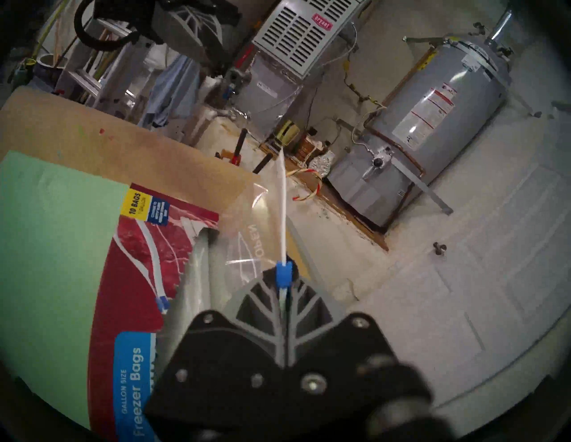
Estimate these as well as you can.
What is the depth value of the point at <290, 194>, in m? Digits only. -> 1.321
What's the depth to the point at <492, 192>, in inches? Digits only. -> 39.9
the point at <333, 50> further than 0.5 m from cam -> Yes.
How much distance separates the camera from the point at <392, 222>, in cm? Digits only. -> 159.4
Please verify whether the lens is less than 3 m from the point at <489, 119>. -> Yes.
